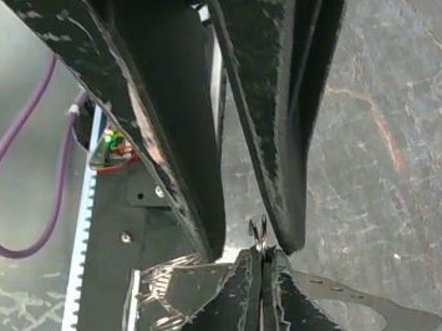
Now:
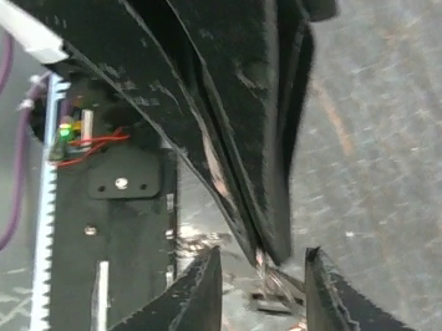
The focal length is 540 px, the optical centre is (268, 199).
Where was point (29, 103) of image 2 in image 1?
[75, 109]
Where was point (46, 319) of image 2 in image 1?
[75, 326]
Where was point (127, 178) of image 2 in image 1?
[165, 186]
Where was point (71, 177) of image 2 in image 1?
[111, 183]
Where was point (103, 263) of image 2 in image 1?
[136, 272]
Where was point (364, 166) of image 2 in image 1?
[415, 183]
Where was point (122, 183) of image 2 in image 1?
[160, 191]
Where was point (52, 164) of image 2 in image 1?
[93, 169]
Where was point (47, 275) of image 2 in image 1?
[80, 281]
